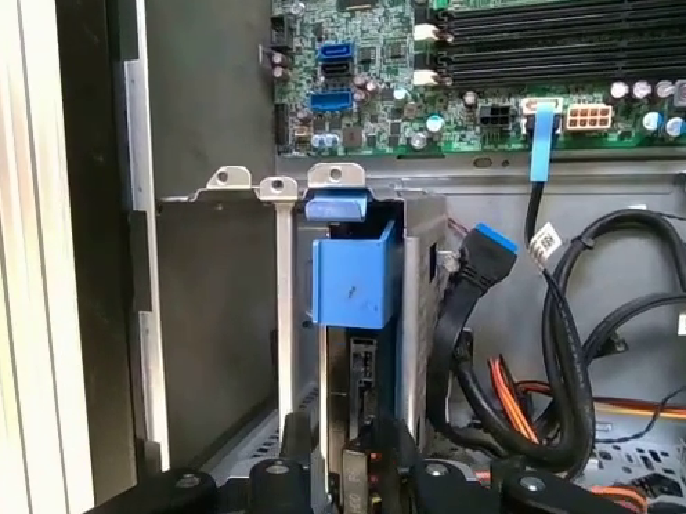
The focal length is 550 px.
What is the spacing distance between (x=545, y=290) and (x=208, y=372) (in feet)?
0.59

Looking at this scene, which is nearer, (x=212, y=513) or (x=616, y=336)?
(x=212, y=513)

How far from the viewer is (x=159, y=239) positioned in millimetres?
172

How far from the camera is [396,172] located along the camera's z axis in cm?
30.9

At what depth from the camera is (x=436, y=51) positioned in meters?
0.28

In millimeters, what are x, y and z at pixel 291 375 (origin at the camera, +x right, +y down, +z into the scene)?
(-17, 39, 177)

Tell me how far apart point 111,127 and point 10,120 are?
0.959ft

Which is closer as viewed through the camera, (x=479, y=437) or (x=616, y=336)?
(x=479, y=437)

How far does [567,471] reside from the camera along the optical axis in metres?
0.21

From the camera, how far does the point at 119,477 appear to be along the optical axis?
0.18 m

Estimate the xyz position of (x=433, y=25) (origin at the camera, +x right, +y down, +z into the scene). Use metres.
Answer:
(0.044, -0.113, 0.275)

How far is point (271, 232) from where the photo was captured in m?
0.33

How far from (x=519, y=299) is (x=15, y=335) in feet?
1.21

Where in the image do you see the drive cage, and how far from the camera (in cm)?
(224, 183), 17.1 cm

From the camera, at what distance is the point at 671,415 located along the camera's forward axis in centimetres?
23.1

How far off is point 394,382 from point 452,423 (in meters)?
0.09

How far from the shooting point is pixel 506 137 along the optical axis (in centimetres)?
28.1

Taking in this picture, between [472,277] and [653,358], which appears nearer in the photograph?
[472,277]

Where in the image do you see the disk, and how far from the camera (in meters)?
(361, 406), 0.172 meters
